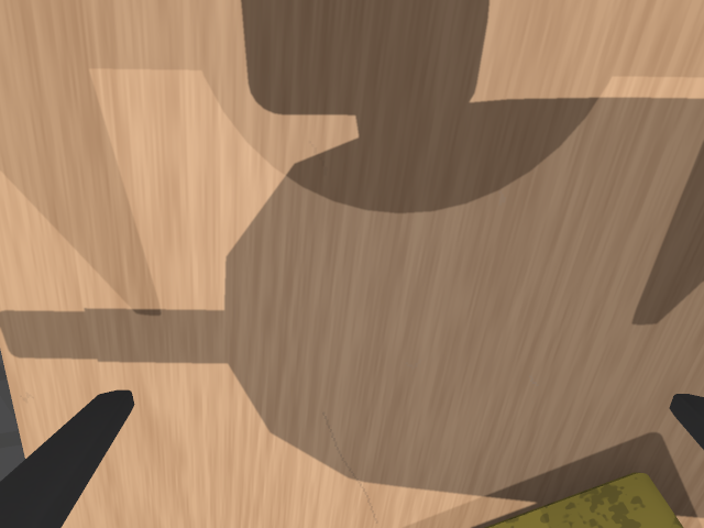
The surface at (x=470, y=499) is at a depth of 13.1 cm.
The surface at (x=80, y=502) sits 13.4 cm from the camera.
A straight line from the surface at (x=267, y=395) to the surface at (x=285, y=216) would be 4.7 cm long.
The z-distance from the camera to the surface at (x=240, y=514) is 13.5 cm.
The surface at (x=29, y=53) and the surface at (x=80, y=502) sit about 11.7 cm from each other.
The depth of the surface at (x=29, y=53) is 8.6 cm.
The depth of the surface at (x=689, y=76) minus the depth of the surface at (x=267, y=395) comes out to -3.2 cm.
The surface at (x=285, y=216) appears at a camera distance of 9.8 cm.
